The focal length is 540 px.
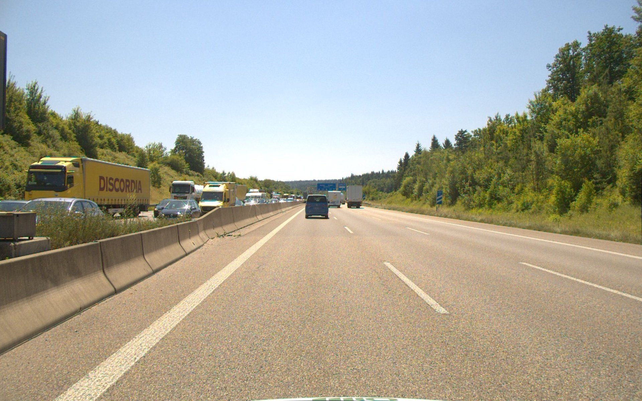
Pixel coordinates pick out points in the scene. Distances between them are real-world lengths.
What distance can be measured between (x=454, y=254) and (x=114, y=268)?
9292mm

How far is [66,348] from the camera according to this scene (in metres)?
5.45

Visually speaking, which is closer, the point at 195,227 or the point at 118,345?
the point at 118,345

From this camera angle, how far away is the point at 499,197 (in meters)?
49.8

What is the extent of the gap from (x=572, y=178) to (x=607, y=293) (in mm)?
31225

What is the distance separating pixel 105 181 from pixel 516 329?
36.6 meters

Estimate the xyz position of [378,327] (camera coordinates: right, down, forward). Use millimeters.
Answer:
(628, 1489, 6472)

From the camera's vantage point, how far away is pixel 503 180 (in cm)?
5114

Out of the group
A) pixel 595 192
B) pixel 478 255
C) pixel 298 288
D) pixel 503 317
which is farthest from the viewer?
pixel 595 192

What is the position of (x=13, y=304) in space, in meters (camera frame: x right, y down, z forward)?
(-3.35, 1.10, 5.80)

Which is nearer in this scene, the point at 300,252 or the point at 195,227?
the point at 300,252

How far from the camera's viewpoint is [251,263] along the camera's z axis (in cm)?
1270

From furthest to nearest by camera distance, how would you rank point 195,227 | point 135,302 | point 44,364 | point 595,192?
1. point 595,192
2. point 195,227
3. point 135,302
4. point 44,364

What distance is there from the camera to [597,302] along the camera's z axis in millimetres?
8085

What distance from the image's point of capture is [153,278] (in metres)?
10.4

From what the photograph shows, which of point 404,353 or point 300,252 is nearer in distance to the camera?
point 404,353

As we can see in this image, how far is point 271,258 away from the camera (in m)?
13.7

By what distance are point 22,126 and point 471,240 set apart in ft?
188

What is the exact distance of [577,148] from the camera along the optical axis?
1430 inches

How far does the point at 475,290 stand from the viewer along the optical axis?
906 cm

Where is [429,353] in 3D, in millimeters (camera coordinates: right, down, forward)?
(1028, 1482, 5360)

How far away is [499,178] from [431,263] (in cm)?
4082

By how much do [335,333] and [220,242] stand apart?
43.1 feet
